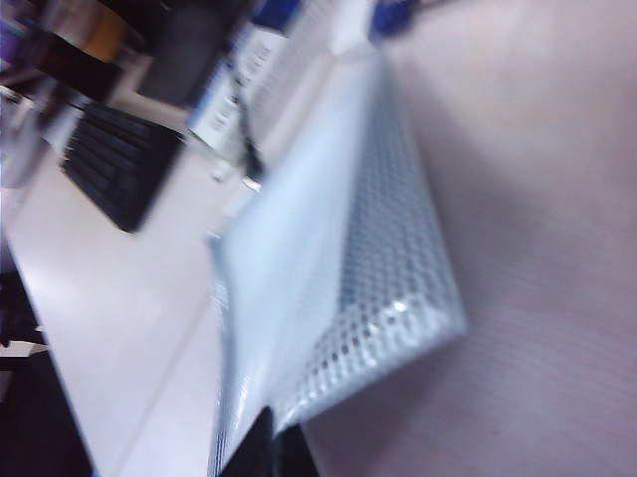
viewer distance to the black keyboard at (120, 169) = 58.1 cm.
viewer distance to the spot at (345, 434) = 26.9 cm.
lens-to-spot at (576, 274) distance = 21.9 cm.
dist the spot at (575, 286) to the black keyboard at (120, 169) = 53.7 cm.
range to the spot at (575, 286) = 21.7 cm.
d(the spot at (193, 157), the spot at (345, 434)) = 37.6 cm.
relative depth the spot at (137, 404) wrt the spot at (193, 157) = -10.9 cm.
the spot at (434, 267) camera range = 26.0 cm.
